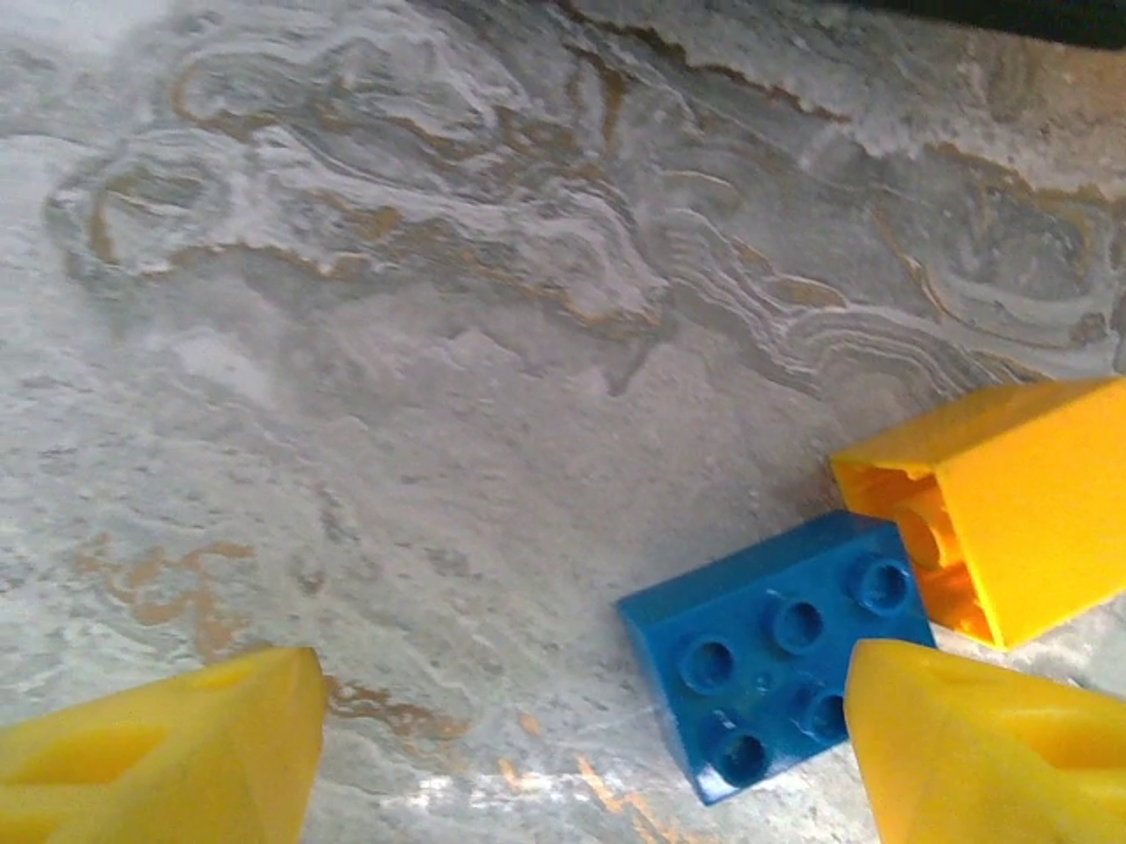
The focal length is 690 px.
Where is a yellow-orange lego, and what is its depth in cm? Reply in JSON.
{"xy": [1003, 487], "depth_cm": 10.6}
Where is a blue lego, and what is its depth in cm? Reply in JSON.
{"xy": [745, 640], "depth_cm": 11.1}
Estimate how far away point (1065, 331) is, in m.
0.144
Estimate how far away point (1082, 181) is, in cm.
14.5
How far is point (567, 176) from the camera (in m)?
0.127
